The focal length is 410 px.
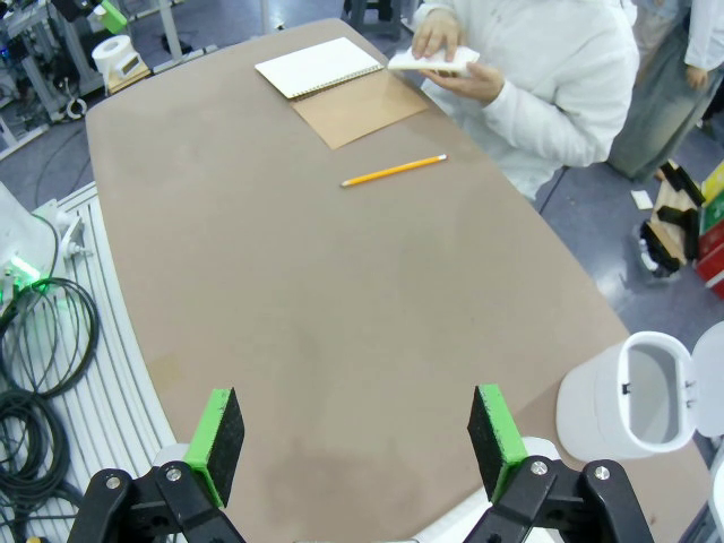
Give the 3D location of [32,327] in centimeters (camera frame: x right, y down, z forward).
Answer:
(-62.0, 8.8, 58.8)

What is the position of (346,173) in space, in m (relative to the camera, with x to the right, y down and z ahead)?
(-0.025, -0.160, 0.604)

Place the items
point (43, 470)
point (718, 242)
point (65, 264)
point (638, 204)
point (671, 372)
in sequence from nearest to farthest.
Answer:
1. point (671, 372)
2. point (43, 470)
3. point (65, 264)
4. point (718, 242)
5. point (638, 204)

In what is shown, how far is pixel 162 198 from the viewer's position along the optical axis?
1.849 feet

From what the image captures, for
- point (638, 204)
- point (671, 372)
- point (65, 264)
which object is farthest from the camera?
point (638, 204)

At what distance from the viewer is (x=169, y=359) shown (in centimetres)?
46.2

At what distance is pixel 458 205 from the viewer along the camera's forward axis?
23.37 inches

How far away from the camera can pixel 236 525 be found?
15.17 inches

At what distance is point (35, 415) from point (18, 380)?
0.088 meters

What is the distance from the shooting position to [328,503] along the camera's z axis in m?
0.405

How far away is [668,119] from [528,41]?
4.734 feet

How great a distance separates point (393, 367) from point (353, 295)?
0.338 ft

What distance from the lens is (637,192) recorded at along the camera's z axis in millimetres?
1849

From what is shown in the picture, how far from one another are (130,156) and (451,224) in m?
0.537

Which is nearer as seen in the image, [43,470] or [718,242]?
[43,470]

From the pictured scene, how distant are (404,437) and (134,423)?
0.419m

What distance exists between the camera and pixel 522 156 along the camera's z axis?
0.757 m

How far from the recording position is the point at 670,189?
6.155 feet

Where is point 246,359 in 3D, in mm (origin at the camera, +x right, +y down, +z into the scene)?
(-140, 94, 471)

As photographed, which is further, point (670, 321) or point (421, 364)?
point (670, 321)

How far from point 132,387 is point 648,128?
217.2 cm

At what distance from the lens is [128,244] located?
525mm

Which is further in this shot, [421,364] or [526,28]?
[526,28]
